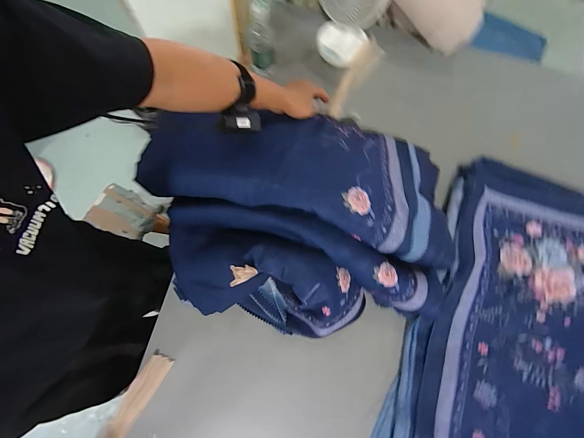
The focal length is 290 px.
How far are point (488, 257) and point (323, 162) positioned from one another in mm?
423

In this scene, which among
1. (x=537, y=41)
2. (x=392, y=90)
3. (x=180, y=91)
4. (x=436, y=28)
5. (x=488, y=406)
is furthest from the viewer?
(x=537, y=41)

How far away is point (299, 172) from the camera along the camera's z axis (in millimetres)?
496

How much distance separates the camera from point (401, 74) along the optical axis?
2.647 ft

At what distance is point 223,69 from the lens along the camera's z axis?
15.95 inches

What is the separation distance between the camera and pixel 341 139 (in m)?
0.56

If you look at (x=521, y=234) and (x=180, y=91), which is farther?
(x=521, y=234)

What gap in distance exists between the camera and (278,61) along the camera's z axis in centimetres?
74.5

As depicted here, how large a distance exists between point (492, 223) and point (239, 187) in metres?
0.56

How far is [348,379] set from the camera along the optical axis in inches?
24.83

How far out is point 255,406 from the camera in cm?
65.1

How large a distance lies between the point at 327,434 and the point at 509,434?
1.144 ft

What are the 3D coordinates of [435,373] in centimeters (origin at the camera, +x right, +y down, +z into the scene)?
(28.6, 30.9, 57.9)

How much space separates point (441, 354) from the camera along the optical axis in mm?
587

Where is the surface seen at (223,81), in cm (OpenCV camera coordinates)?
(-9.5, -19.1, 40.2)

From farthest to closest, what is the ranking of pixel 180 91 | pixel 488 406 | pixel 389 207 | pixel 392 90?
pixel 392 90 → pixel 488 406 → pixel 389 207 → pixel 180 91

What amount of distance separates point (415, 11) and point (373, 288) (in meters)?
0.66

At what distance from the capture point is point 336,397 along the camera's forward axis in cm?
63.4

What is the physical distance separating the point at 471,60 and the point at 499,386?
2.550ft

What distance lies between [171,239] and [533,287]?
75.7cm

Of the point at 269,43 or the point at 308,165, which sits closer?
the point at 308,165

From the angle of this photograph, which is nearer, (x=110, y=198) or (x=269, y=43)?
(x=269, y=43)

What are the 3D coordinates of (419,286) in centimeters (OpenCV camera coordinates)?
(23.4, 12.4, 53.1)
